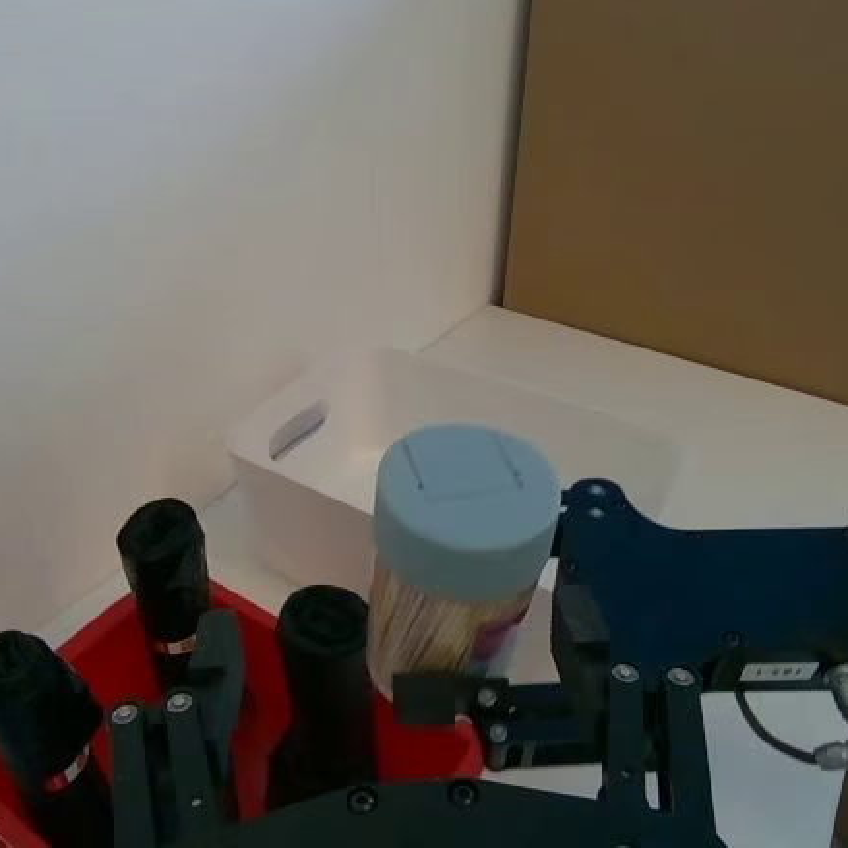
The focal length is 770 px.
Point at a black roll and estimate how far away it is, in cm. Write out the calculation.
Position in the image: (161, 546)
Edge pixels: (137, 602), (208, 582)
Span in pixels = sqrt((208 - 137)^2 + (602 - 582)^2) = 74 px
Real span ≈ 3.8 cm
Depth = focal length * real span / span in pixels = 770 * 3.8 / 74 = 39.5 cm
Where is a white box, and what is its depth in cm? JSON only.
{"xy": [308, 450], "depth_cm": 66.1}
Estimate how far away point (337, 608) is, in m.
0.361
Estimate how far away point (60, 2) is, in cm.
43.5
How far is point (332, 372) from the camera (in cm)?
66.2
